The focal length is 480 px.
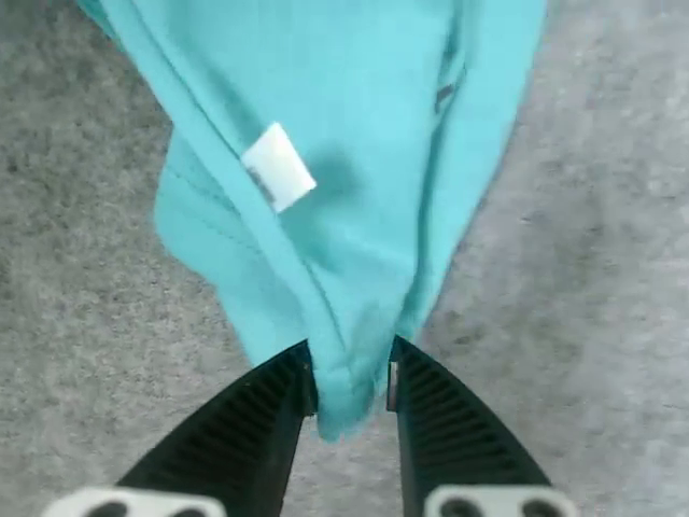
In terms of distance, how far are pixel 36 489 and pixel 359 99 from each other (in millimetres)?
190

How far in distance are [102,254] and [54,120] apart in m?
0.041

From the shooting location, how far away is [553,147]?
14.9 cm

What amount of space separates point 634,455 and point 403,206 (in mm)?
159

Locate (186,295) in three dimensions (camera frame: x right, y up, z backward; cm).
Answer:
(-5.5, -1.2, -16.0)

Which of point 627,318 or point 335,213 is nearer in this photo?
point 335,213

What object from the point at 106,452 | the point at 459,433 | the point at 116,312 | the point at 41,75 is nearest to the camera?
the point at 459,433

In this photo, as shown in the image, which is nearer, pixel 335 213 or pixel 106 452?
pixel 335 213

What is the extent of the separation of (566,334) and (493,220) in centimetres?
5.5

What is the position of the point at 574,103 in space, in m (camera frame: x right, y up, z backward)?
(0.065, 0.046, -0.145)

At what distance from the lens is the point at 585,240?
0.536 ft

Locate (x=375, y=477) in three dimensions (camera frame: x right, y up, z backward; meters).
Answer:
(0.008, -0.089, -0.198)

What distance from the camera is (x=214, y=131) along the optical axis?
0.126 meters

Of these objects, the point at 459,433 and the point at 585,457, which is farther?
the point at 585,457

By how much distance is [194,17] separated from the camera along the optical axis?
0.392ft

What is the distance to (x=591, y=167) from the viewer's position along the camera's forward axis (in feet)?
0.503

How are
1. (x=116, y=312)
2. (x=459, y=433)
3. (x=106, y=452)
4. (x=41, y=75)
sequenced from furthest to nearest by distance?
1. (x=106, y=452)
2. (x=116, y=312)
3. (x=41, y=75)
4. (x=459, y=433)

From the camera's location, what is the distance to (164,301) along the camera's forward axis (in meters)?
0.160

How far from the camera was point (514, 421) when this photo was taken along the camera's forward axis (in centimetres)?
19.2

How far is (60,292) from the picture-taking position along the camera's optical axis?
0.156 meters

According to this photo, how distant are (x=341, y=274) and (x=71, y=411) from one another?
0.117 meters

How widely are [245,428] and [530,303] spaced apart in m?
0.115

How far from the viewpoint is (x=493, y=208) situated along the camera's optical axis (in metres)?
0.156
